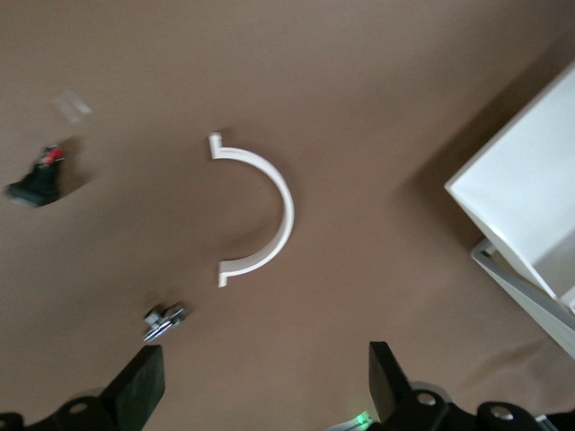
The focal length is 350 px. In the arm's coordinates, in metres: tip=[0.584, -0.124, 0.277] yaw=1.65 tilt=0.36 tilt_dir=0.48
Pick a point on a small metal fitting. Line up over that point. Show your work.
Small metal fitting: at (160, 319)
Spot straight below the gripper: (246, 178)
Gap right in the picture ≈ -0.129 m
Gap up in the picture ≈ -0.182 m
Picture right, in the arm's axes = (cos(yaw), sin(yaw)) = (cos(1.65), sin(1.65)) = (-0.079, 0.997)
Picture up, in the arm's axes = (-sin(yaw), cos(yaw)) = (-0.997, -0.079)
Move = gap right × picture right + gap up × picture up = -0.129 × (-0.079, 0.997) + (-0.182) × (-0.997, -0.079) = (0.192, -0.114) m
New position = tip + move = (0.584, -0.124) + (0.192, -0.114) = (0.776, -0.238) m
Length of the move = √(0.192² + (-0.114)²) = 0.223 m
Already lined up (within 0.02 m)? 0.223 ≥ 0.02, so no
